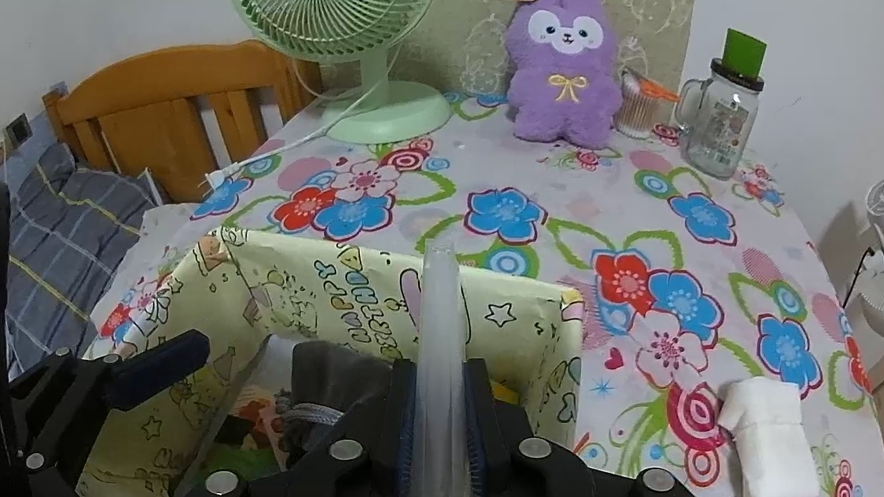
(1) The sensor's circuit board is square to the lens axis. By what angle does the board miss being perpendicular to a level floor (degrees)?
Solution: 43
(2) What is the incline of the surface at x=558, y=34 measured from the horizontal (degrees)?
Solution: 45
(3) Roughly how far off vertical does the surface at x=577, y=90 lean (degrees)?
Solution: 28
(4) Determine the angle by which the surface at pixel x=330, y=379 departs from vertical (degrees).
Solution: 84
